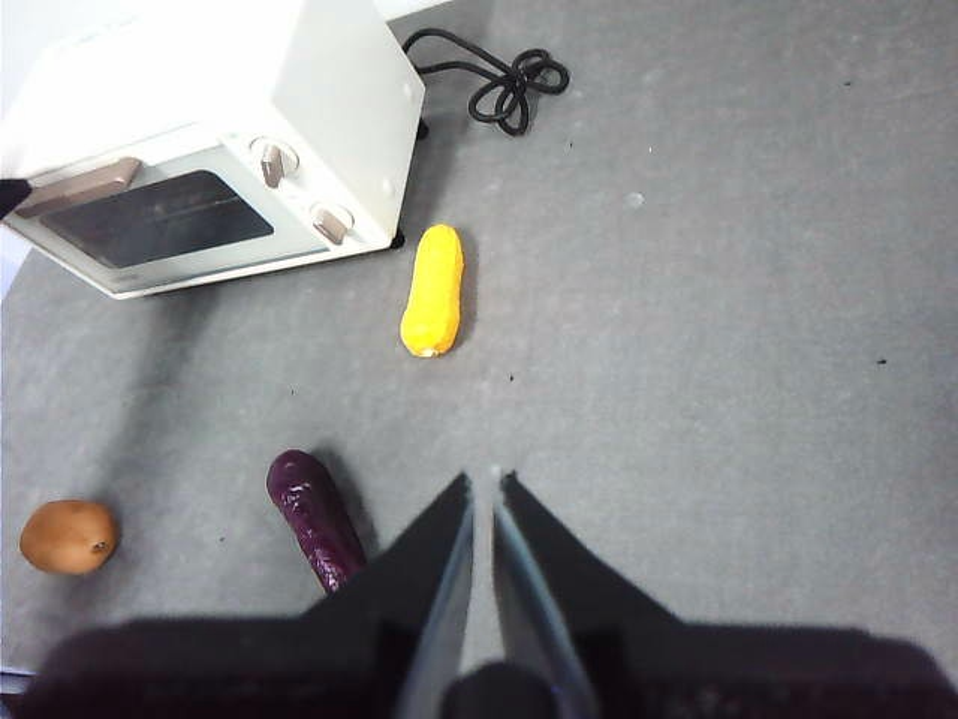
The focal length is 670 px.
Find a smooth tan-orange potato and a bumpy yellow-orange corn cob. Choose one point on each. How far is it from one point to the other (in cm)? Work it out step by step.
Smooth tan-orange potato: at (68, 537), depth ≈ 56.4 cm
Bumpy yellow-orange corn cob: at (431, 289), depth ≈ 55.1 cm
Offset across the image ≈ 36.6 cm
Depth offset = 56.4 - 55.1 = 1.3 cm
Total distance = sqrt(offset across the image^2 + depth offset^2) = sqrt(36.6^2 + 1.3^2) = 36.6 cm
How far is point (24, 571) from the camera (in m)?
0.638
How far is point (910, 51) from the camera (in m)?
0.521
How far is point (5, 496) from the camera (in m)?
0.703
